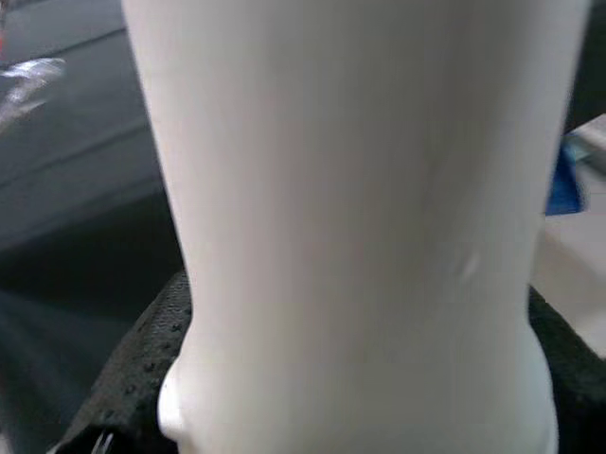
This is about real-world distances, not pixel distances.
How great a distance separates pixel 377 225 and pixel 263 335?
2.6cm

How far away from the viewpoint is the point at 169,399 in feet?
0.201

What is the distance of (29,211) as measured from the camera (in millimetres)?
236

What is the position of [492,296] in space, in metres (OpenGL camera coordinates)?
(0.032, -0.012, -0.069)

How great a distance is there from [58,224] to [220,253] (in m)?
0.205

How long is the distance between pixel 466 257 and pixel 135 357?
0.056 metres

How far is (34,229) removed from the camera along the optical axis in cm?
22.4

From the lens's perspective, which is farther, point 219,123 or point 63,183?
point 63,183

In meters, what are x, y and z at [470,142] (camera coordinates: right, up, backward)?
(0.024, 0.013, -0.058)

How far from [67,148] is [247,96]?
277mm

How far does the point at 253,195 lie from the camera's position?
0.195ft

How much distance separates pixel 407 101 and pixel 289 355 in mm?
42

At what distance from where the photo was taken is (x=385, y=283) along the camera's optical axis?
2.37 inches

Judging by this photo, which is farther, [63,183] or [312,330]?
[63,183]

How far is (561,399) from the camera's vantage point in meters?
0.060

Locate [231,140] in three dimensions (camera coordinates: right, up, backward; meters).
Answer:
(-0.011, 0.013, -0.058)

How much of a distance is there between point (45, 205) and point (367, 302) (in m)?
0.246

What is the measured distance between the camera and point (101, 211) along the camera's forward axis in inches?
8.99

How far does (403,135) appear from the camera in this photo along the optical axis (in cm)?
5.4

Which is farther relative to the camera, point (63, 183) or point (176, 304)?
point (63, 183)

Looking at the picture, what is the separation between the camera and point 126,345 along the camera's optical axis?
0.065 meters
